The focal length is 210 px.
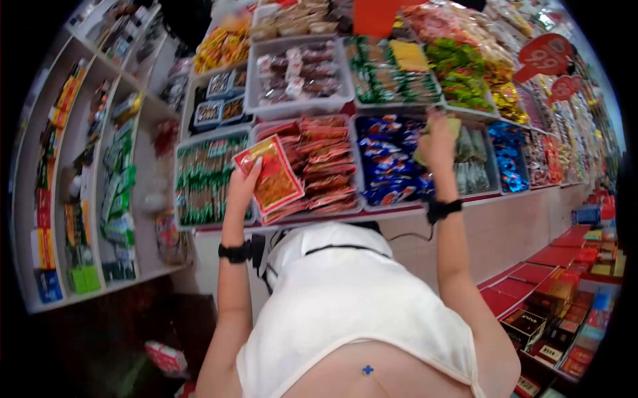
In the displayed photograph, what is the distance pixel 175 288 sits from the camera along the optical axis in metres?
1.146

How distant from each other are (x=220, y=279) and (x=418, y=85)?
0.717 metres

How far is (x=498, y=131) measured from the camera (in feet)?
1.927

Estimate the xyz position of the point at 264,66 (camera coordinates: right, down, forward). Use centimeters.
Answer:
(-17.6, -43.3, 52.1)

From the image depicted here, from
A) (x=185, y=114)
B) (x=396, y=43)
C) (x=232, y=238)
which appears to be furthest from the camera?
(x=185, y=114)

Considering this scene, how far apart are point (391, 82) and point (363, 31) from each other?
660 millimetres

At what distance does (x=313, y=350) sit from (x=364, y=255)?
182mm

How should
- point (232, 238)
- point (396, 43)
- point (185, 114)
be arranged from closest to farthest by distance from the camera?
1. point (232, 238)
2. point (396, 43)
3. point (185, 114)

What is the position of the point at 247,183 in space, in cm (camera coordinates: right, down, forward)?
(-13.5, -4.0, 36.4)

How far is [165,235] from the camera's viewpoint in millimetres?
1108

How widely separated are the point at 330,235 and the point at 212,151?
0.448 m

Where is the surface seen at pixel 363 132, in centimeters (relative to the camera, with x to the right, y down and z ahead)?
(12.9, -21.5, 57.7)

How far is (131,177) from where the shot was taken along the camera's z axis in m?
0.665

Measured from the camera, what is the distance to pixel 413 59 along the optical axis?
488 millimetres

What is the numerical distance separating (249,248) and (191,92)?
639 millimetres

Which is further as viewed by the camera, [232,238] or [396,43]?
[396,43]

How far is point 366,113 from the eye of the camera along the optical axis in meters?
0.564

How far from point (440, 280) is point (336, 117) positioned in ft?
1.646

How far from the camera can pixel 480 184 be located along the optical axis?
63.0 cm

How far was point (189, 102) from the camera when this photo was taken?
22.46 inches

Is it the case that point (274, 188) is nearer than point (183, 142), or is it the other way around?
point (274, 188)

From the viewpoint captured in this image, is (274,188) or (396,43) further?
(396,43)

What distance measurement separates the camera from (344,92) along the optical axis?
0.536 m
